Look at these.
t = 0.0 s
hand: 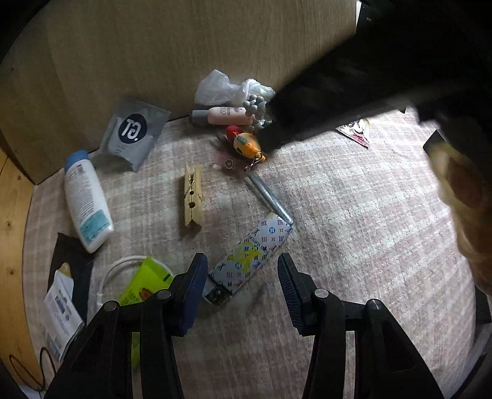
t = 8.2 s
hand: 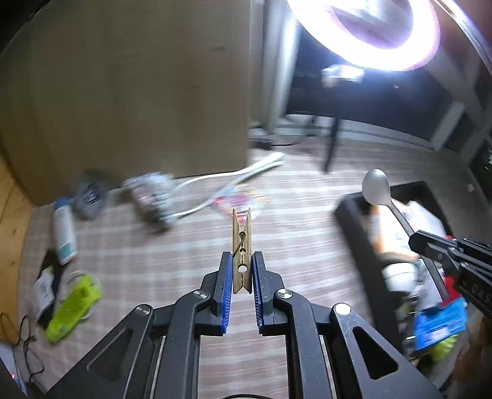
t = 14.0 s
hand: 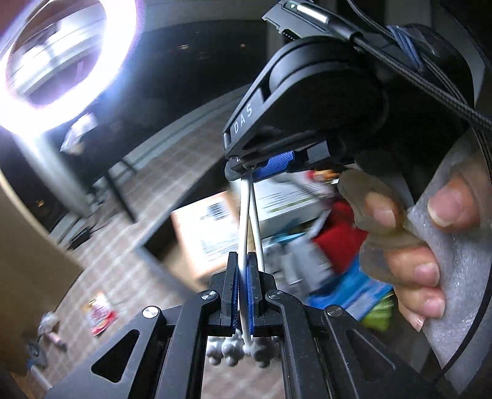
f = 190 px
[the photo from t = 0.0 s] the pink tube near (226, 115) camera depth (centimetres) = 17
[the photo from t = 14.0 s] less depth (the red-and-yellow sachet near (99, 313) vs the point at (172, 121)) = red-and-yellow sachet near (99, 313)
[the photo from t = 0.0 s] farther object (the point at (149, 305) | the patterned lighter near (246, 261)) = patterned lighter near (246, 261)
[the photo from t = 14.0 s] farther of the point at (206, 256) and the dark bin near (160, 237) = dark bin near (160, 237)
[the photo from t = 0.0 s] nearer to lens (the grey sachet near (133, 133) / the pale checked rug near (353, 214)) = pale checked rug
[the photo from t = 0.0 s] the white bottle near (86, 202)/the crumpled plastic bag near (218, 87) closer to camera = white bottle
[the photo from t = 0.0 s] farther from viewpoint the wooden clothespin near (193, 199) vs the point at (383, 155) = point at (383, 155)
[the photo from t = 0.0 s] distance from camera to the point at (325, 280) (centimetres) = 13
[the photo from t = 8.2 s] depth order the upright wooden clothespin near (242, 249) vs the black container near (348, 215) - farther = black container
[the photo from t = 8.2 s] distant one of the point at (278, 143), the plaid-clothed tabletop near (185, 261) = point at (278, 143)
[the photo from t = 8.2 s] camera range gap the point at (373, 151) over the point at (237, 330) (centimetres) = 22
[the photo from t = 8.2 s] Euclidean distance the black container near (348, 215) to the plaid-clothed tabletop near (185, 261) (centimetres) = 24
